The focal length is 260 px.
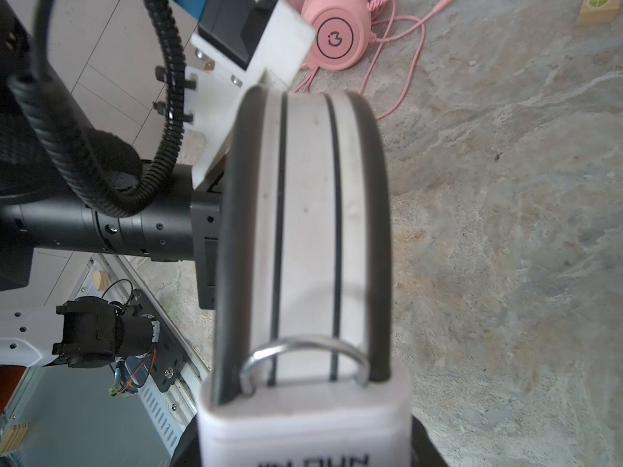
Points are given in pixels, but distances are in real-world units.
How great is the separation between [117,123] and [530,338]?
768 mm

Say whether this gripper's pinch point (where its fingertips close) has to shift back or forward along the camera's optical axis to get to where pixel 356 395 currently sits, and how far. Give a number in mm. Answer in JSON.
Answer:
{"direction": "back", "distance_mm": 41}

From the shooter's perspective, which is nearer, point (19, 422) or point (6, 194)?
point (6, 194)

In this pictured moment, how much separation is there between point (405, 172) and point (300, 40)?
0.848 ft

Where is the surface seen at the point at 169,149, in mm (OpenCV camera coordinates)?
(-73, -40, 137)

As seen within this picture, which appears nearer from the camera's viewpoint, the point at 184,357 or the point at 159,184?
the point at 159,184

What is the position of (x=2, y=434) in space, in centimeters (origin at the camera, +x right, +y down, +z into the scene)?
(-74.7, 45.1, 59.2)

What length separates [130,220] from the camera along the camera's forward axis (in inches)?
5.73

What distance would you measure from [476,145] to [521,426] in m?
0.274

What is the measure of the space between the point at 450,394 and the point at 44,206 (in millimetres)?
350

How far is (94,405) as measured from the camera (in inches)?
19.03

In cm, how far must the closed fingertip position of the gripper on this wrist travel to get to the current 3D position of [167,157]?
12.7

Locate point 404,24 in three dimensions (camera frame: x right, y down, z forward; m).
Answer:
(0.138, -0.287, 0.410)

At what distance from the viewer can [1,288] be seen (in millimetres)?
142

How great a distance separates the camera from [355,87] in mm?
420

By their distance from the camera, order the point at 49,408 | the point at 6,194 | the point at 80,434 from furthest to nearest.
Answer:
the point at 49,408 → the point at 80,434 → the point at 6,194

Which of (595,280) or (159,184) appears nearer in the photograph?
(159,184)

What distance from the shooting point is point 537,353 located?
24.0 centimetres

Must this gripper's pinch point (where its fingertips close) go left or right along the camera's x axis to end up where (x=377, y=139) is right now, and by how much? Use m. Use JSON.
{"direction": "right", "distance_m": 0.017}

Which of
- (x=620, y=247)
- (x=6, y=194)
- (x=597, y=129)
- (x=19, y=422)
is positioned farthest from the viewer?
(x=19, y=422)

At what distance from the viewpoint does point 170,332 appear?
0.445m

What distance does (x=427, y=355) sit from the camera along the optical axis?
0.278 meters

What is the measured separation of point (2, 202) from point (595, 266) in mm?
420

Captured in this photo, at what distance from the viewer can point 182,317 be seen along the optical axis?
17.84 inches

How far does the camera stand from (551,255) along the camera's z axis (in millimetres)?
257

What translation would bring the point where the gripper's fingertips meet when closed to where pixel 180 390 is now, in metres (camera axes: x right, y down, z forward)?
(-0.207, 0.178, 0.313)

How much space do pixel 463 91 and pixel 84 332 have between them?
574mm
